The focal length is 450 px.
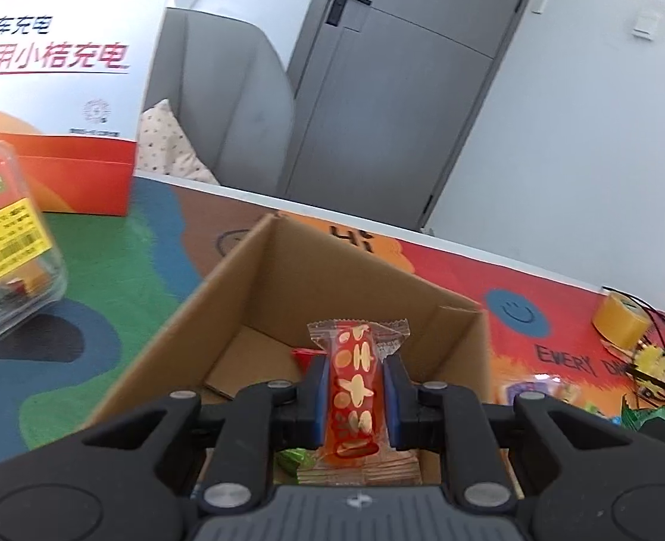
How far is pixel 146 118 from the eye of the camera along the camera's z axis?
29.08 inches

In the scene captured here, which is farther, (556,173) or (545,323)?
(556,173)

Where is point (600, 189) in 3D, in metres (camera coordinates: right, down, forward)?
(0.757, -0.229, 1.077)

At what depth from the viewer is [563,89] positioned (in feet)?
4.232

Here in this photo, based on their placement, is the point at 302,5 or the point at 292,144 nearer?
the point at 302,5

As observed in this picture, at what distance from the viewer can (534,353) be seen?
439 mm

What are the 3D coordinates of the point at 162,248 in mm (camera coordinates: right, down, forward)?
(-155, -19, 384)

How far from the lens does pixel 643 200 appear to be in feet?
2.996

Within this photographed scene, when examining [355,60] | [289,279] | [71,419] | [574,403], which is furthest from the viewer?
[355,60]

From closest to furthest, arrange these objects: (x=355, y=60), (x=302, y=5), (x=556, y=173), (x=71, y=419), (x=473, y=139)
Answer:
(x=71, y=419)
(x=556, y=173)
(x=302, y=5)
(x=355, y=60)
(x=473, y=139)

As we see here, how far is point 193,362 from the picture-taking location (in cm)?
22.5

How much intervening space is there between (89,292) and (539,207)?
1376mm

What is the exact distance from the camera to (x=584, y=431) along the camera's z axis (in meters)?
0.079

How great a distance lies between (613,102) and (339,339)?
1330 mm

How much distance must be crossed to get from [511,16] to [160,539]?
2.116 m

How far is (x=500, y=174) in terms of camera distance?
1.613 metres

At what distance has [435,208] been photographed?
2.134 metres

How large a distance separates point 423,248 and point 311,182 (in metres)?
1.536

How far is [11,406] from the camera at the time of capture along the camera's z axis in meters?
0.207

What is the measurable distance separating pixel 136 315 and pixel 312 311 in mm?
134

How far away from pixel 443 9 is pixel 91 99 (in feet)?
5.689

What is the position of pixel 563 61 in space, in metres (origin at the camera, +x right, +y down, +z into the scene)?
(0.818, -0.746, 1.300)

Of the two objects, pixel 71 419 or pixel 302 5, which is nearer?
pixel 71 419
